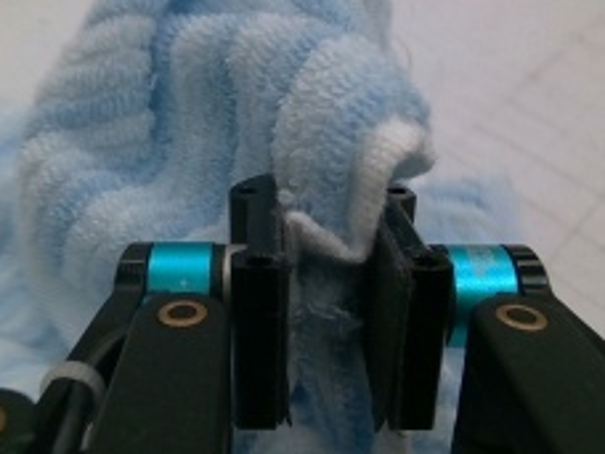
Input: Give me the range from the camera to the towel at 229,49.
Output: 11.7 cm
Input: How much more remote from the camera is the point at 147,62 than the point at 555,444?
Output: 7.1 cm
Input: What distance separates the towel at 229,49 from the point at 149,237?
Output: 4.2 cm
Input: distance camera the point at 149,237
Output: 11.3 cm
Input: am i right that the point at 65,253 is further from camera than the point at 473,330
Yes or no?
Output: yes
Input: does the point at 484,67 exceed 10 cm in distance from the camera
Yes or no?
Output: yes
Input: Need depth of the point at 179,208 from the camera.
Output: 12.3 cm
